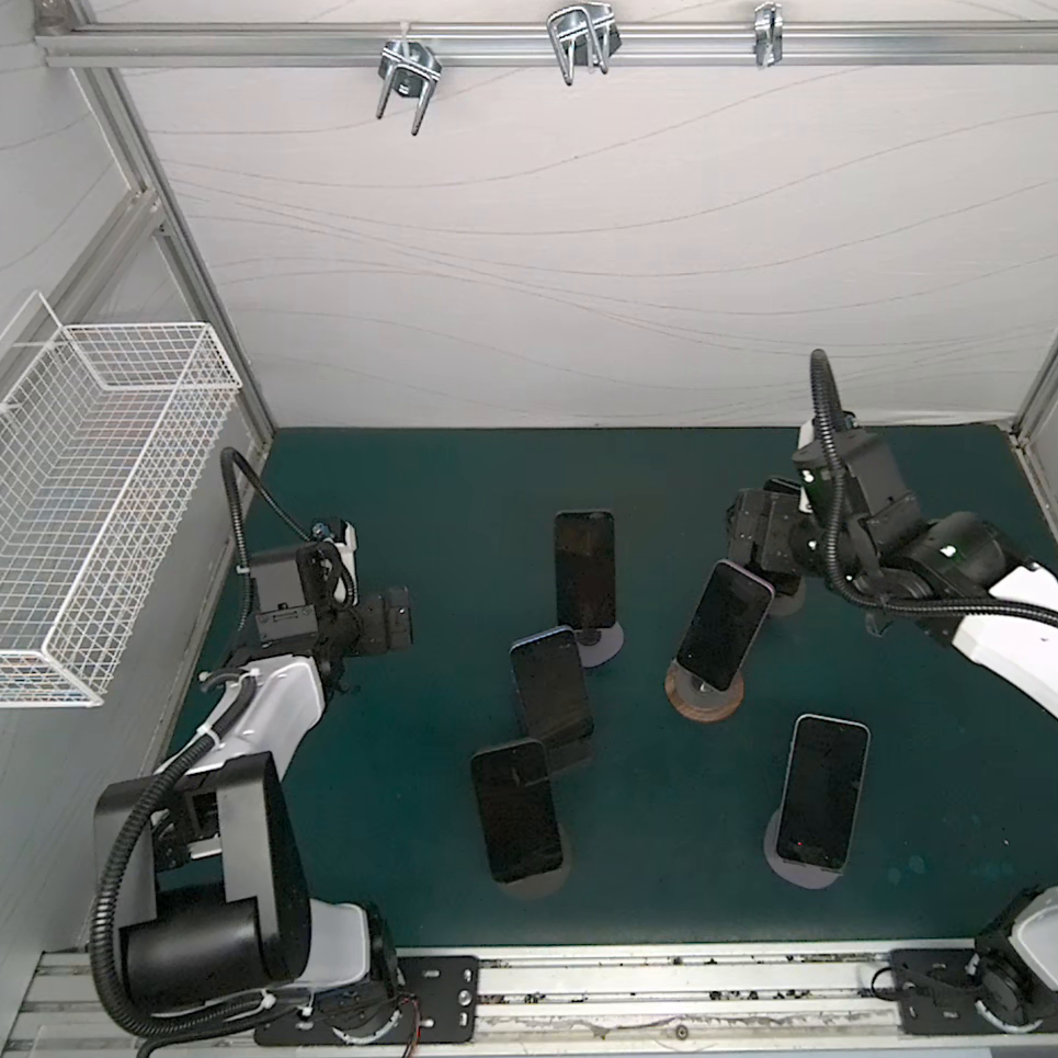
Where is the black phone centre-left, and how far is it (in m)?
(549, 678), 0.822 m
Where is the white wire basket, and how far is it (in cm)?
(26, 542), 70.4 cm
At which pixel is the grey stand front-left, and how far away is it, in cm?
(533, 888), 80.7 cm
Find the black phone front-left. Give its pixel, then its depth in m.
(512, 786), 0.750 m
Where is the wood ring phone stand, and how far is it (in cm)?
(695, 700), 95.0 cm
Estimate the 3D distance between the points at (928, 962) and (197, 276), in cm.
115.0
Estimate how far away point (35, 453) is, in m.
0.741
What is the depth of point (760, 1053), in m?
0.730
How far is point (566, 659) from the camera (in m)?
0.827
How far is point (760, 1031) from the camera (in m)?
0.742
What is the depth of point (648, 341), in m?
1.166
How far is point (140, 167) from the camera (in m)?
0.919
